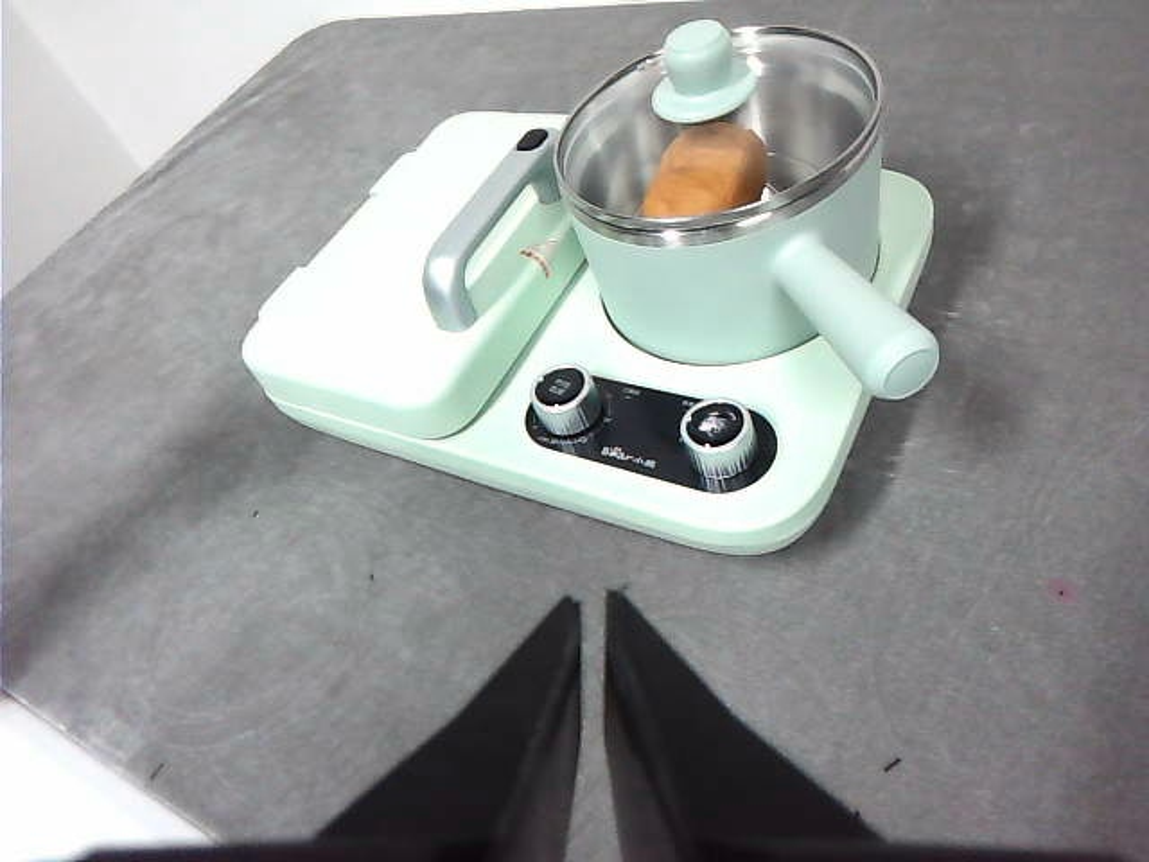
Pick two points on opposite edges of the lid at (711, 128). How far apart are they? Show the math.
Physical size ≈ 15.1 cm
Edges: (561, 182), (876, 71)
Size in the image = sqrt((876 - 561)^2 + (182 - 71)^2) = 334 px
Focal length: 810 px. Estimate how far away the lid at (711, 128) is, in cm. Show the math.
Depth = focal length * physical size / size in the image = 810 * 15.1 / 334 = 36.6 cm
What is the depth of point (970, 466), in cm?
40.2
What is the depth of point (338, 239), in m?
0.534
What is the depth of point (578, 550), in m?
0.431
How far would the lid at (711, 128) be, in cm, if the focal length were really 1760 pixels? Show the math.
Depth = focal length * physical size / size in the image = 1760 * 15.1 / 334 = 79.6 cm
